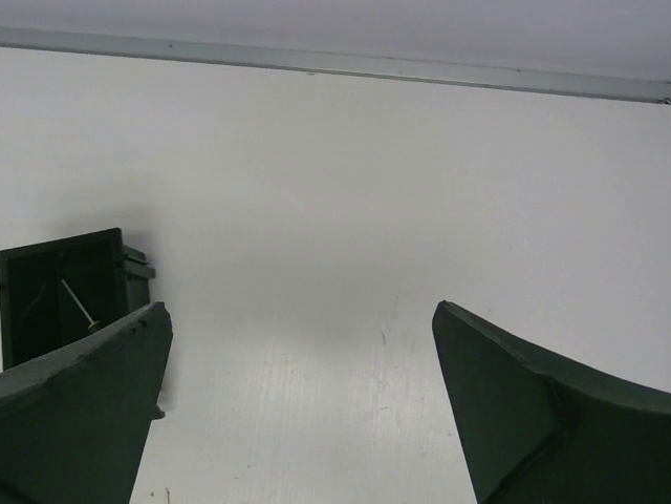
Operator: In this picture, how far from the camera is the surface at column 94, row 485?
Robot: Seen from the camera, the surface at column 94, row 485 lies at a depth of 9.2 cm.
Operator: Please compute the straight-line distance between the surface at column 396, row 223 and the surface at column 646, row 377.
Robot: The surface at column 396, row 223 and the surface at column 646, row 377 sit about 28.6 cm from each other.
Operator: How far back from the lens is the surface at column 58, row 432?
Robot: The z-distance from the camera to the surface at column 58, row 432 is 7.8 cm.
